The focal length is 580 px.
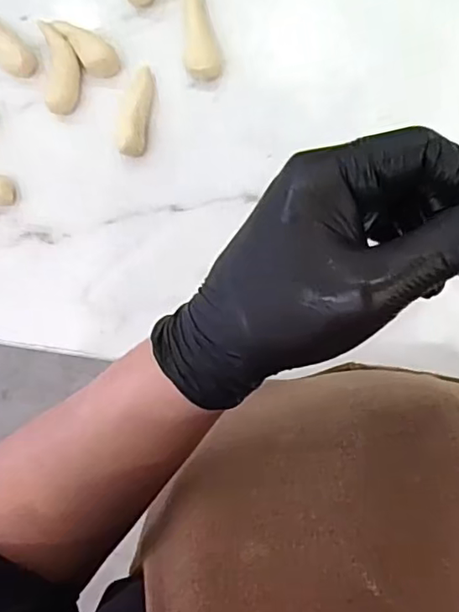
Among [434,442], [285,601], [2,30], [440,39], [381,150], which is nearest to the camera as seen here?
[285,601]

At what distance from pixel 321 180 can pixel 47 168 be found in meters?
0.42

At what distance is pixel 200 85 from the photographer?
554 millimetres

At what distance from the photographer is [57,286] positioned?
1.857 feet

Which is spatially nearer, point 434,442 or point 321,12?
point 434,442

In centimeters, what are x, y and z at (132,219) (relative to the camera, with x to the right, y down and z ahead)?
(-9.1, -8.0, 56.1)

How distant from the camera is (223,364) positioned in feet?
0.77

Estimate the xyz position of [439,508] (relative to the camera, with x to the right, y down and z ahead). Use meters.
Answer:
(0.086, 0.082, 0.225)

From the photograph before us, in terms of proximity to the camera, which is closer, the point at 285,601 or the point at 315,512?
the point at 285,601

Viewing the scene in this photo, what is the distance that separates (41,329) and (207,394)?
36.6 centimetres

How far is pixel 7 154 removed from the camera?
1.916ft

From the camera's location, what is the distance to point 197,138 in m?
0.56

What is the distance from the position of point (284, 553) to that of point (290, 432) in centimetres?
11.2

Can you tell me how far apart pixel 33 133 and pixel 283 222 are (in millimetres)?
436

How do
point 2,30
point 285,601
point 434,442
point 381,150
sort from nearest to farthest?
point 285,601 → point 381,150 → point 434,442 → point 2,30

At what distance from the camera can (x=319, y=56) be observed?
53.9cm

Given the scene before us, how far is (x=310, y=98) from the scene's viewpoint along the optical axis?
1.775 feet

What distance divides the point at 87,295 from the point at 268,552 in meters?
0.40

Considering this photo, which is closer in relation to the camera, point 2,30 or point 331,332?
point 331,332

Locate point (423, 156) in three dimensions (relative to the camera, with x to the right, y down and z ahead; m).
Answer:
(0.071, -0.054, 0.213)

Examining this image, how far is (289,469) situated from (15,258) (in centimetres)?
40.3

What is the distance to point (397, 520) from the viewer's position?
22.3cm

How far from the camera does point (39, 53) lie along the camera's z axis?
1.869 feet
